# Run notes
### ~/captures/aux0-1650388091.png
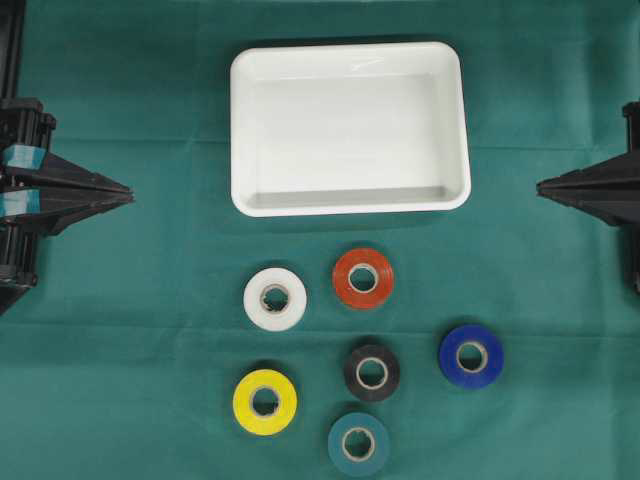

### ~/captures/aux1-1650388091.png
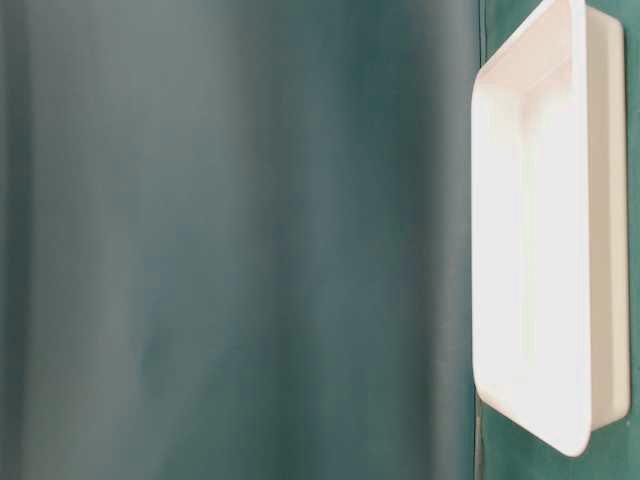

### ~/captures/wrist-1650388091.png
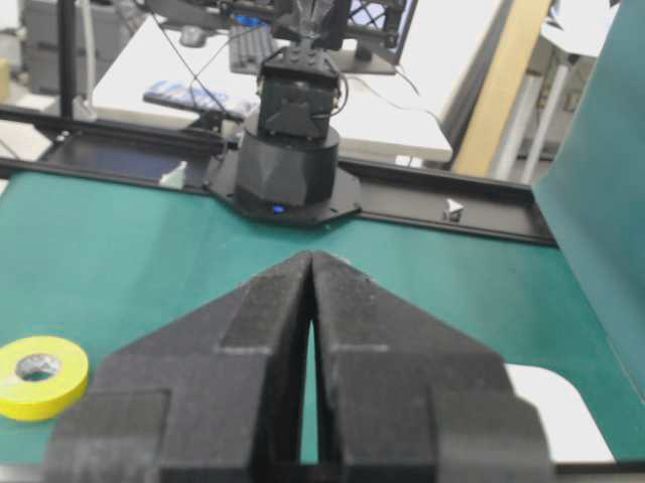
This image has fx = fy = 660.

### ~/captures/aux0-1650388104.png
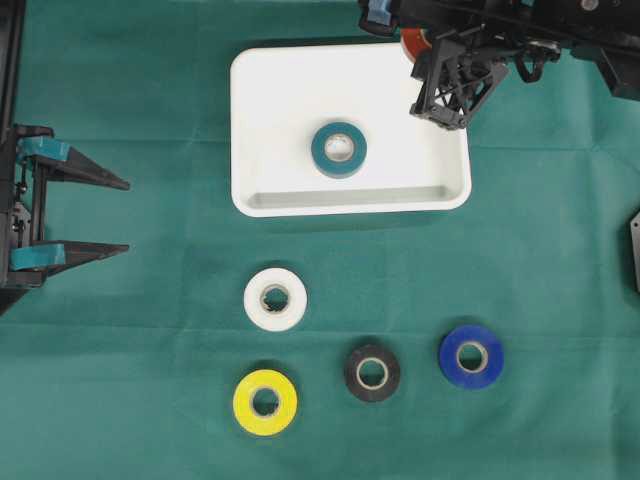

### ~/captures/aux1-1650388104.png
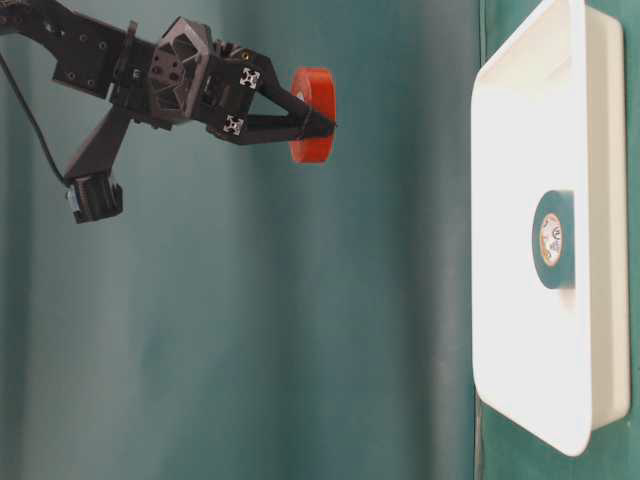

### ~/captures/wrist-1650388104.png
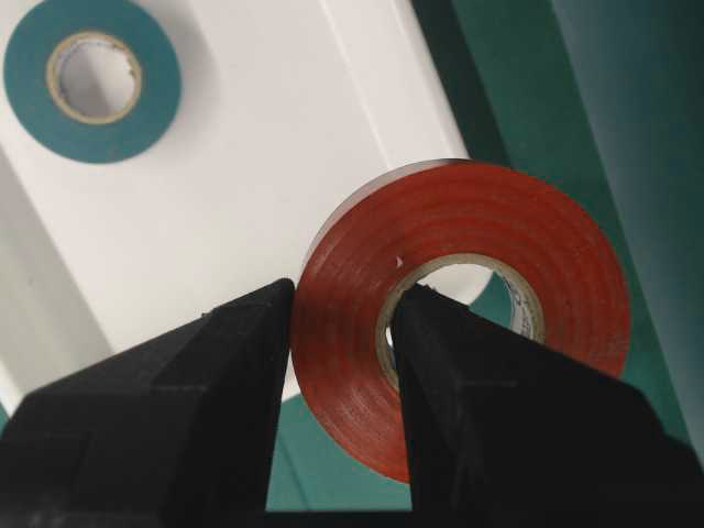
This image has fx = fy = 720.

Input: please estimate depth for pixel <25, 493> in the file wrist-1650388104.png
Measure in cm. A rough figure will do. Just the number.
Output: 8
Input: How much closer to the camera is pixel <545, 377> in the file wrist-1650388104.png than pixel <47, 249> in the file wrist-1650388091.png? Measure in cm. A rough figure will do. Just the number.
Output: 57
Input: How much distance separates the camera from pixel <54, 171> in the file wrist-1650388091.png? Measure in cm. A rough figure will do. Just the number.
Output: 80
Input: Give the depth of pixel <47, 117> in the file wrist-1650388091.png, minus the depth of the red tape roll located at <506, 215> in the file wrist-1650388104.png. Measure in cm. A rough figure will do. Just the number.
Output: 78
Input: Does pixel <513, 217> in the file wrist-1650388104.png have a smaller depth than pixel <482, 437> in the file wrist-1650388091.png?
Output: no
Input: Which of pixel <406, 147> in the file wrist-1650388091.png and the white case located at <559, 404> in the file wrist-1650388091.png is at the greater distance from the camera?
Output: pixel <406, 147> in the file wrist-1650388091.png
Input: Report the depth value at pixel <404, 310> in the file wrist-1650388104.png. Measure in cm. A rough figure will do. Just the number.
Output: 13
